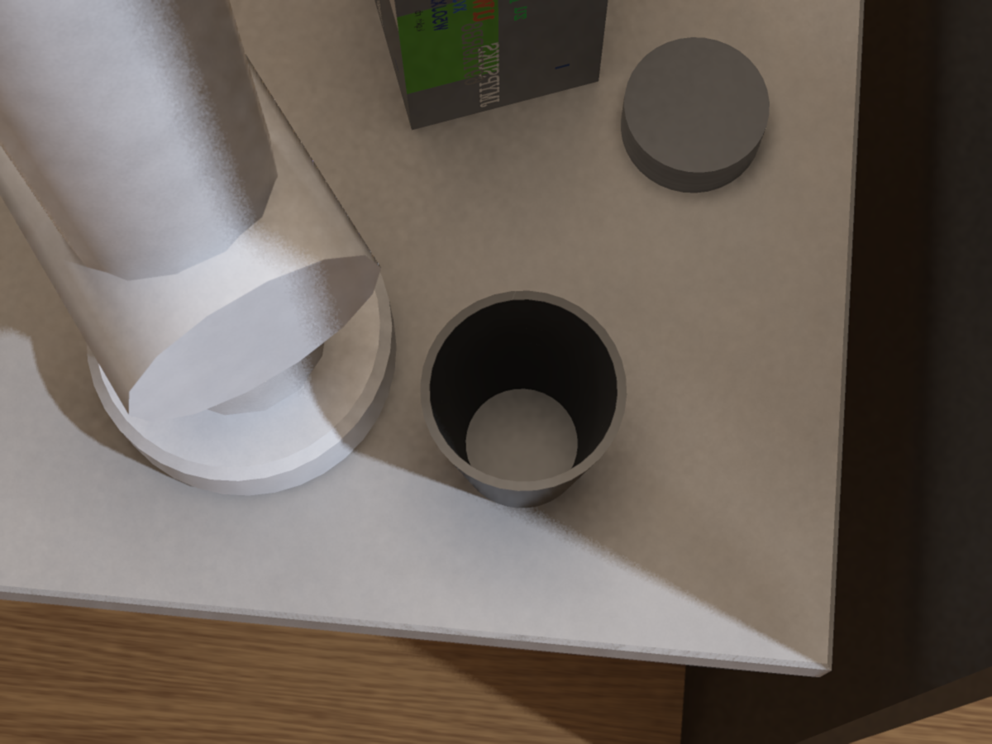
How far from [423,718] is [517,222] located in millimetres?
888

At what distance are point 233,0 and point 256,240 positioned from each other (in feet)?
0.845

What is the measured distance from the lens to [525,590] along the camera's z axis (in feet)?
2.185

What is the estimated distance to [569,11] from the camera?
2.124ft

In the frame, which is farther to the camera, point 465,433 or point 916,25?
point 916,25

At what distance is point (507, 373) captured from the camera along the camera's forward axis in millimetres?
665

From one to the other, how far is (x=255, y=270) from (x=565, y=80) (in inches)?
9.70

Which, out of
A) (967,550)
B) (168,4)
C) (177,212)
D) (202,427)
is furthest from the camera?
(202,427)

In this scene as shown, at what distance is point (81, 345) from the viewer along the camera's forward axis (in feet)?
2.265

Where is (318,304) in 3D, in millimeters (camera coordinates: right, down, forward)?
(-51, -19, 533)

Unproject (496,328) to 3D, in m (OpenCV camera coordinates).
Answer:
(0.000, -0.015, 0.625)

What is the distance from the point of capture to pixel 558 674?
1527 millimetres

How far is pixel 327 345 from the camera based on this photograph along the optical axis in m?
0.653

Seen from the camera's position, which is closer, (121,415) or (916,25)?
(121,415)

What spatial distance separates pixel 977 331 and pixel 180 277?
0.251m

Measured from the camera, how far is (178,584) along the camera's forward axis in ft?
2.190

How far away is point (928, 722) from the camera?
1.515m

